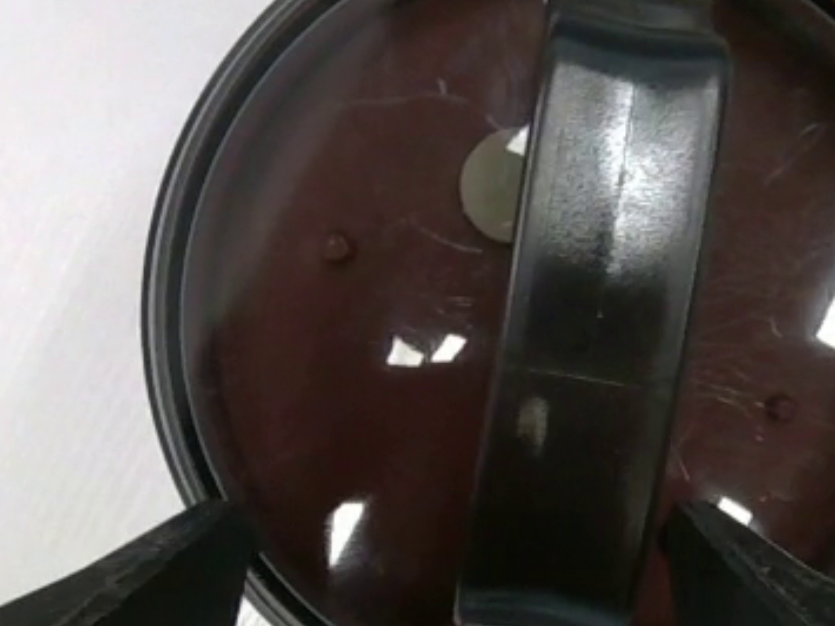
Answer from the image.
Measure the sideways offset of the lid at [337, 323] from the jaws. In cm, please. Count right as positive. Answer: -2.2
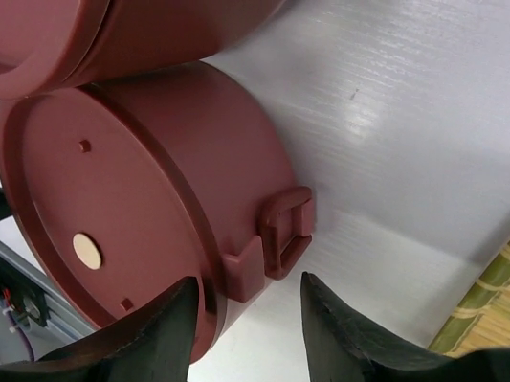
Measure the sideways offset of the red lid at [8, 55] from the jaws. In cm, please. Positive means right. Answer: -6.7
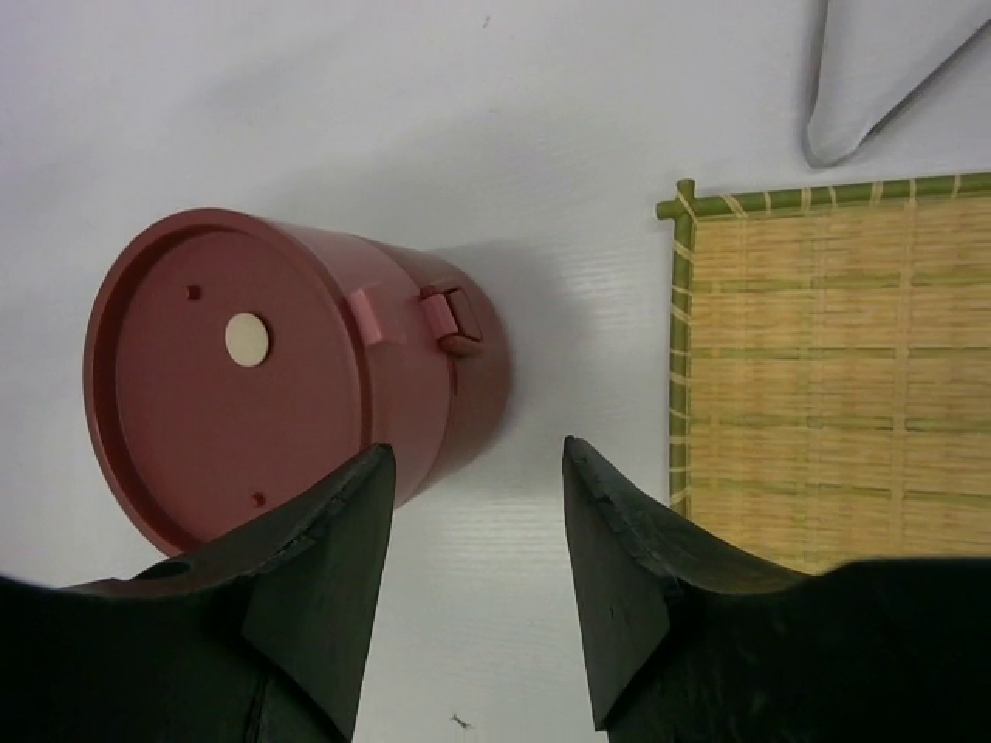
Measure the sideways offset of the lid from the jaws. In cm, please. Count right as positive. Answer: -10.3
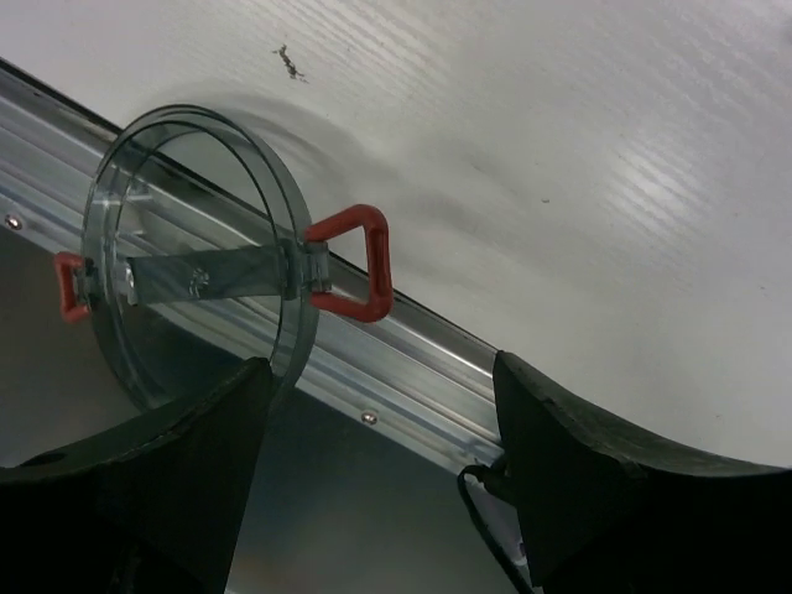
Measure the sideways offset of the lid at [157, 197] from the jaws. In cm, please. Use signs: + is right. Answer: -11.7
